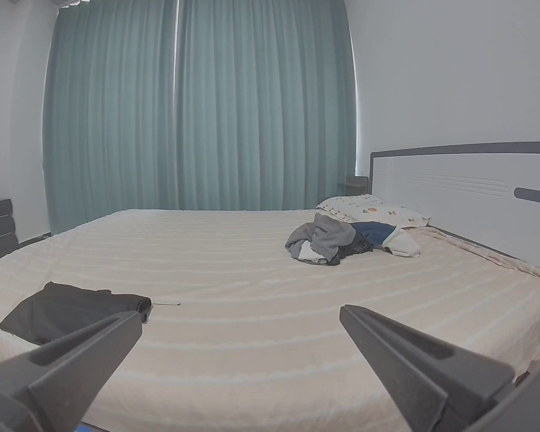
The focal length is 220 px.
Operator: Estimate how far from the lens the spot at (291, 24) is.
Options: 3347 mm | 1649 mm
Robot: 1649 mm
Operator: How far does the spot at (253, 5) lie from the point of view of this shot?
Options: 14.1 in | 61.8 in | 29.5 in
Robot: 61.8 in
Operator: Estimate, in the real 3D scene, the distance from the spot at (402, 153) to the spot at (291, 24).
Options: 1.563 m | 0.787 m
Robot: 1.563 m
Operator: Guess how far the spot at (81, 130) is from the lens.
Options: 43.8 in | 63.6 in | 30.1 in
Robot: 63.6 in
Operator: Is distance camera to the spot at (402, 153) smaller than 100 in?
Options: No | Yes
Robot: Yes
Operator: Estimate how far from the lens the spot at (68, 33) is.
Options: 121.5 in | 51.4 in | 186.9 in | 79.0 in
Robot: 51.4 in
